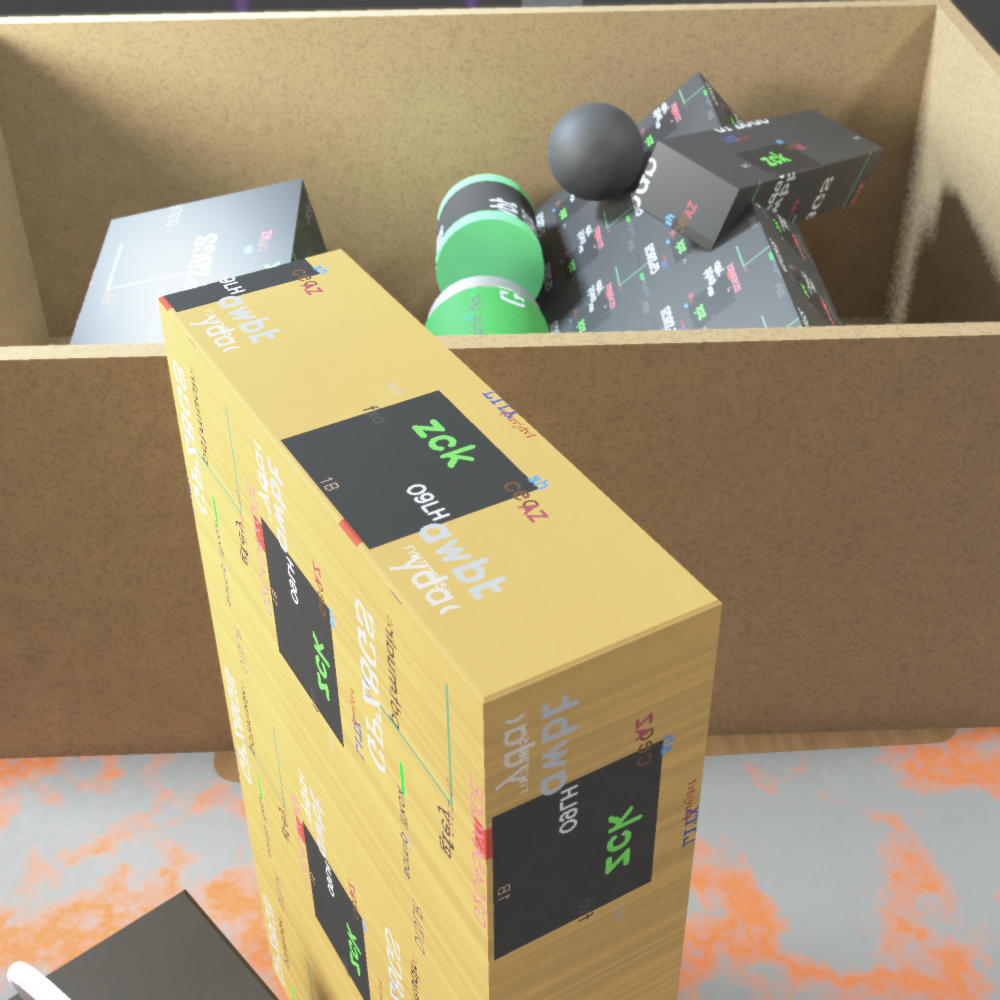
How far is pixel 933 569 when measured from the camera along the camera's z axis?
0.63 meters

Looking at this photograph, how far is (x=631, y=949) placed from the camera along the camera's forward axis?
13.79 inches

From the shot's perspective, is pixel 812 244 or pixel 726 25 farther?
pixel 812 244

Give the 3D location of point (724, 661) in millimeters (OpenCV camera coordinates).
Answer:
(103, 74, 659)

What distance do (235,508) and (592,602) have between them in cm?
13.8

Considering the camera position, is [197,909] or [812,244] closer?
[197,909]

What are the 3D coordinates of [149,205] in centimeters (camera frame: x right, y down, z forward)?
(-22.8, -19.2, 93.2)

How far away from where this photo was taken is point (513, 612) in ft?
0.95

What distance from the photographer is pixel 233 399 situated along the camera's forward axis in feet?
1.18

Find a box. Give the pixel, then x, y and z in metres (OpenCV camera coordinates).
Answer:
(756, 170), at (0.131, -0.168, 0.728)

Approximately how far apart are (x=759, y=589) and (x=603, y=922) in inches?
12.42

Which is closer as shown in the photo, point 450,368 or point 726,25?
point 450,368

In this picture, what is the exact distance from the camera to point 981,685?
0.67 meters

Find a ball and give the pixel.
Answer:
(595,151)

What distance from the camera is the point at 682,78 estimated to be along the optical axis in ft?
2.93

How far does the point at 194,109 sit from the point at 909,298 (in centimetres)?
47.6

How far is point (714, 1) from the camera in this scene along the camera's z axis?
4.01 m

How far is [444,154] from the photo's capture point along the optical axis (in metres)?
0.92

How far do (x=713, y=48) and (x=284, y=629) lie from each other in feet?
2.02
